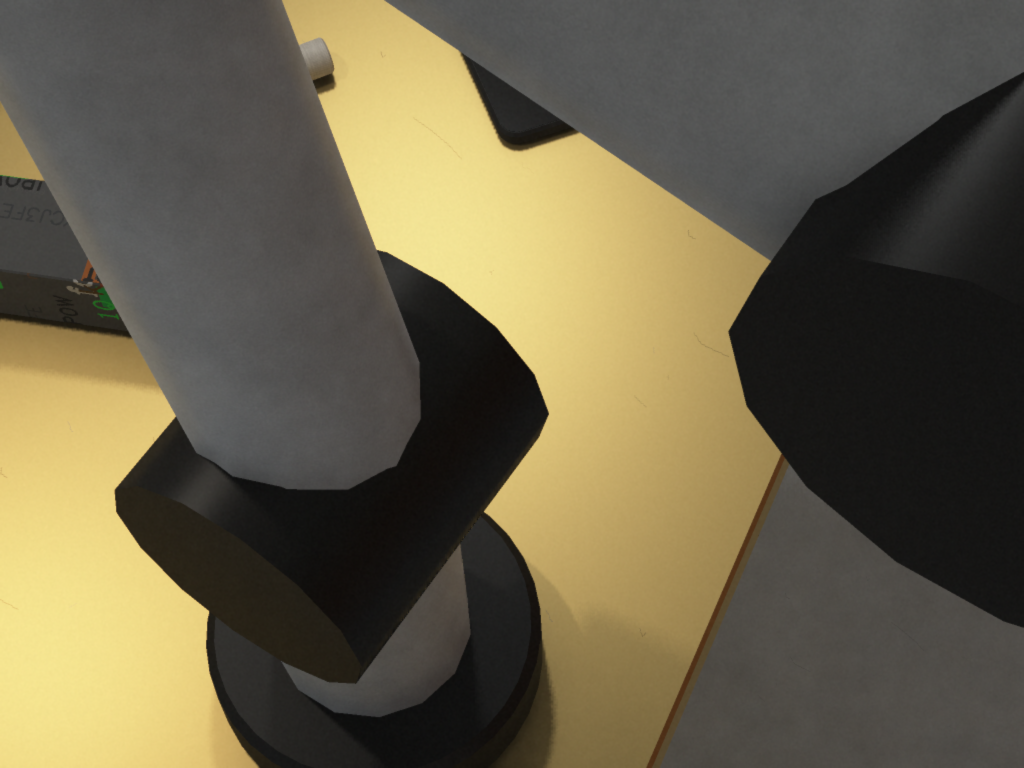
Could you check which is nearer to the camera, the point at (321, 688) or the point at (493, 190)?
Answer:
the point at (321, 688)
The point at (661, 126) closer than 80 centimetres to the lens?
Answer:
yep
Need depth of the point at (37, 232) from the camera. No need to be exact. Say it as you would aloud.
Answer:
ninety-seven centimetres
